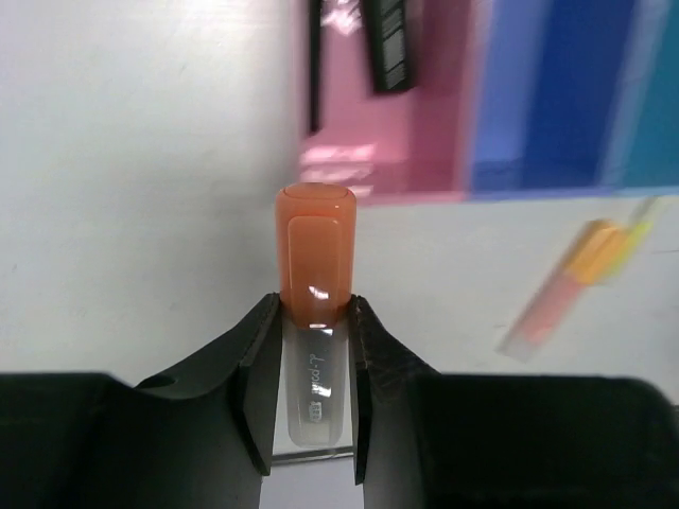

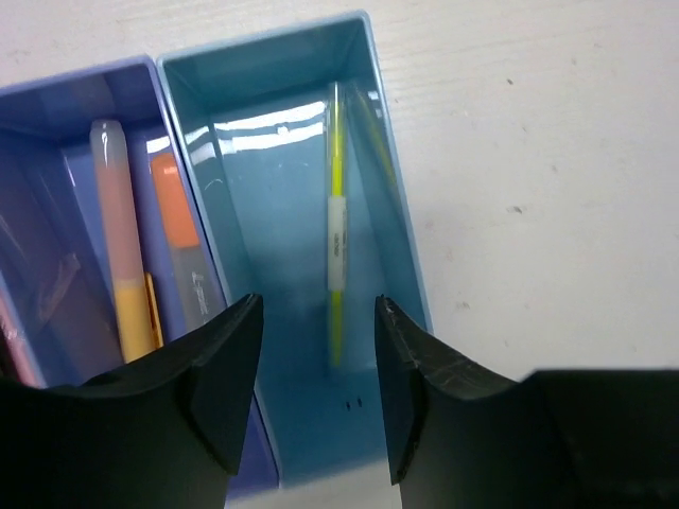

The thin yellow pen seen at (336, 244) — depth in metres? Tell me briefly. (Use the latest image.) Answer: Roughly 0.219 meters from the viewpoint.
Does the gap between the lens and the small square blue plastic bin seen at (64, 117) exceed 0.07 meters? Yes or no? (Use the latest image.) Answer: Yes
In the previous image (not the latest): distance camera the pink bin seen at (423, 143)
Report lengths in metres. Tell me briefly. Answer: About 0.230 meters from the camera.
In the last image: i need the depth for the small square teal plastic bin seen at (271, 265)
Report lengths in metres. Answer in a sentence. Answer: Its depth is about 0.220 meters.
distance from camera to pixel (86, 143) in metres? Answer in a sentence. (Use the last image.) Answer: It's roughly 0.200 meters from the lens.
